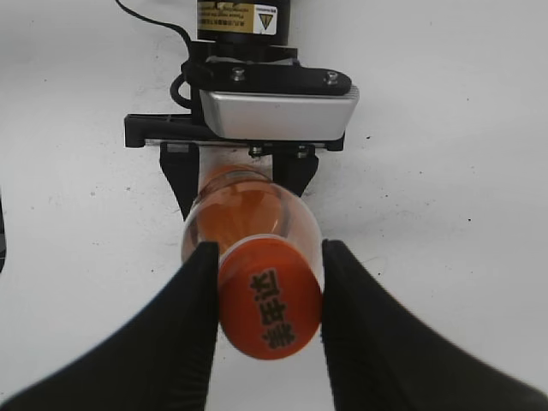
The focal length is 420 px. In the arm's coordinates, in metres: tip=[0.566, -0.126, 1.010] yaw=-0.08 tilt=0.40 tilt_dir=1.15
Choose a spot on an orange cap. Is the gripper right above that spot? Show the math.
Orange cap: pixel (270, 295)
Where the gripper would land: (272, 278)
Gap right in the image: about -0.003 m
Gap up in the image: about 0.001 m
Image right, in the arm's axes = (cos(yaw), sin(yaw)) = (cos(-0.08), sin(-0.08)) = (0.997, -0.080)
Image up, in the arm's axes = (-sin(yaw), cos(yaw)) = (0.080, 0.997)
Move = gap right * image right + gap up * image up = -0.003 * (0.997, -0.080) + 0.001 * (0.080, 0.997) = (-0.003, 0.001) m
New position = tip + move = (0.566, -0.126) + (-0.003, 0.001) = (0.563, -0.125) m
Length of the move = sqrt((-0.003)^2 + 0.001^2) = 0.003 m
Lined up (within 0.02 m)? 0.003 < 0.02, so yes
